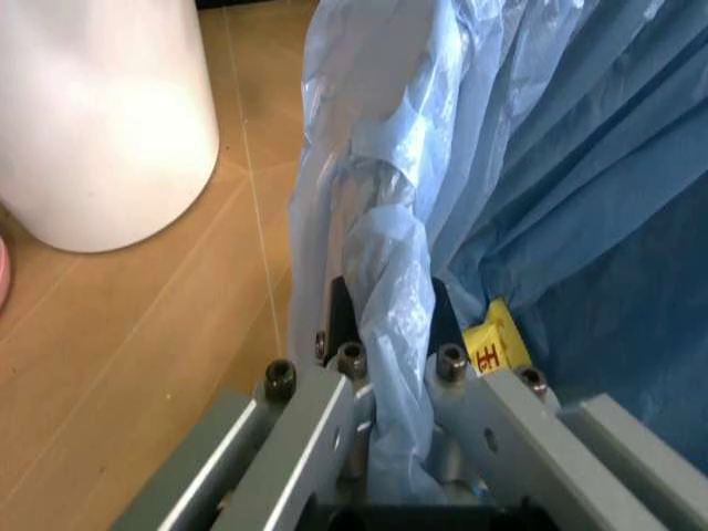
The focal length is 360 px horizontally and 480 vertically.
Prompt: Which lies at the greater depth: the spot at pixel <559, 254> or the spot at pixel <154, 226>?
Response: The spot at pixel <154, 226>.

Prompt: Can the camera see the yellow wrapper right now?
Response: Yes.

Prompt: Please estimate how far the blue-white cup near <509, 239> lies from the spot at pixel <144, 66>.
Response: No blue-white cup visible.

